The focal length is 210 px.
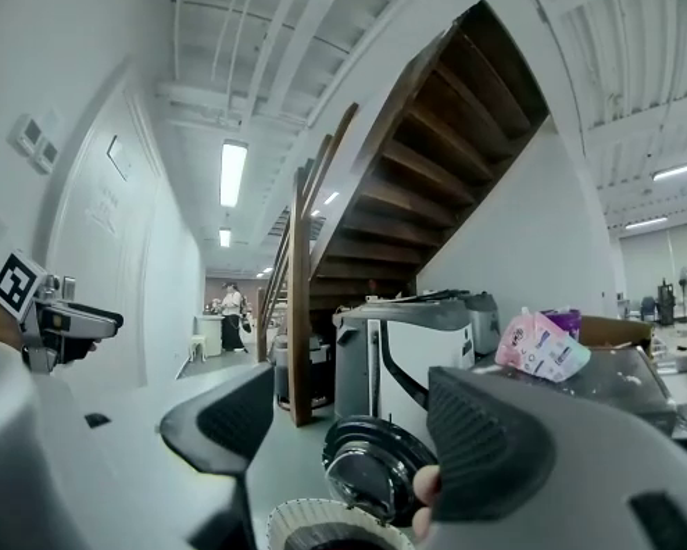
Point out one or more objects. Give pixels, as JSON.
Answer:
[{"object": "basket", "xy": [293, 527]}, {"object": "pink packet", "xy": [539, 346]}]

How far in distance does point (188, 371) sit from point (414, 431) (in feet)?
11.462

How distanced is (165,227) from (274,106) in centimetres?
194.3

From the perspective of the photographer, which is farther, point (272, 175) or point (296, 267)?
point (272, 175)

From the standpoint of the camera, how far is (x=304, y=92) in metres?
1.253

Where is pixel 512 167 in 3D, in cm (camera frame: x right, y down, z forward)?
(149.3, -94.1, 140.0)

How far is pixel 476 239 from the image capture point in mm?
1751

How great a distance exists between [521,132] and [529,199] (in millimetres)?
587

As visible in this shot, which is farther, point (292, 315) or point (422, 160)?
point (292, 315)

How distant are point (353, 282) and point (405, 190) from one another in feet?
3.657

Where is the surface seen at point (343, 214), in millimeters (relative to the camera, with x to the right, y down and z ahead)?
(-1, -408, 1375)

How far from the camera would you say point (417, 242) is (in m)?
1.880

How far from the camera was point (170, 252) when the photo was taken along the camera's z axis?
2259 mm

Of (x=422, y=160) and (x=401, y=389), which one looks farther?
(x=422, y=160)

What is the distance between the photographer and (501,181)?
59.23 inches

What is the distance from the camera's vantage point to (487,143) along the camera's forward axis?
1.270 metres

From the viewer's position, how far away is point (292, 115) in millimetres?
1485

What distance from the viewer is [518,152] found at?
1301 millimetres
